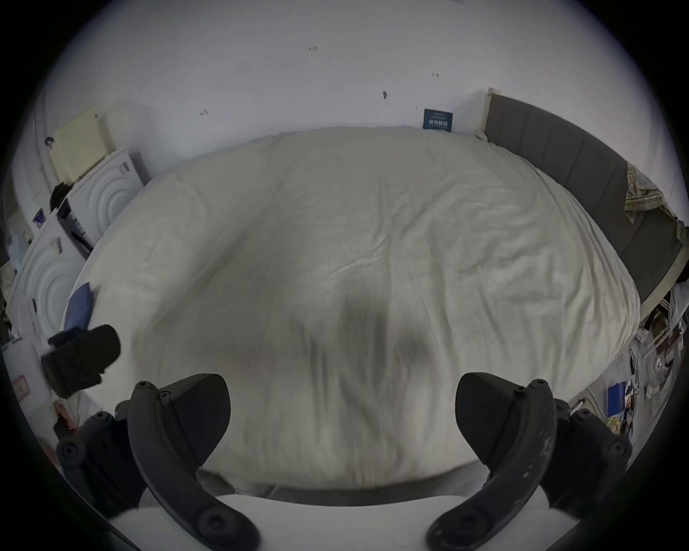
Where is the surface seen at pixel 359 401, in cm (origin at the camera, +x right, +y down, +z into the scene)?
(1.4, 12.2, 17.5)

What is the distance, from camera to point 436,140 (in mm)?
648

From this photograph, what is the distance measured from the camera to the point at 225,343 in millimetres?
213

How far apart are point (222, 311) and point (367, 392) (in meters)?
0.206

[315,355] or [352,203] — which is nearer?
[315,355]

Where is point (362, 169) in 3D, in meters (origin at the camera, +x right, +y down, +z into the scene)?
(0.044, -0.261, 0.454)

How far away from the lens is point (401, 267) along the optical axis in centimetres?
27.0

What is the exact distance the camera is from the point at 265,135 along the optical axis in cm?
87.3

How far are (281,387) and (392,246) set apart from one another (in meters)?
0.235

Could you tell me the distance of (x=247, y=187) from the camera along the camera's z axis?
43.8 cm

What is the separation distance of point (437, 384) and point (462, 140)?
3.187 ft

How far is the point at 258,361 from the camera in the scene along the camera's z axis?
0.201m

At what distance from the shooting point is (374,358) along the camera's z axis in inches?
7.88

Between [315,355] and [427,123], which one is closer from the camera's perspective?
[315,355]

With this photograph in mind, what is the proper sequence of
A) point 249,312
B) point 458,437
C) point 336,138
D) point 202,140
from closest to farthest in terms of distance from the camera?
point 458,437 < point 249,312 < point 336,138 < point 202,140

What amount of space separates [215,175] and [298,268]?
54.9 centimetres

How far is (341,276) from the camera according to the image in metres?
0.266

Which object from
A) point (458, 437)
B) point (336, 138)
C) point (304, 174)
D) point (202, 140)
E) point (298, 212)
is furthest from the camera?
point (202, 140)

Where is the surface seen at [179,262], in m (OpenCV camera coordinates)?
(-0.308, -0.026, 0.298)

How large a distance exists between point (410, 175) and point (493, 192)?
216mm

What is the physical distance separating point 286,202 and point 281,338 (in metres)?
0.274

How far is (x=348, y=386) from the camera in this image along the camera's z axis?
0.603 ft

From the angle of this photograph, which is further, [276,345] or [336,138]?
[336,138]
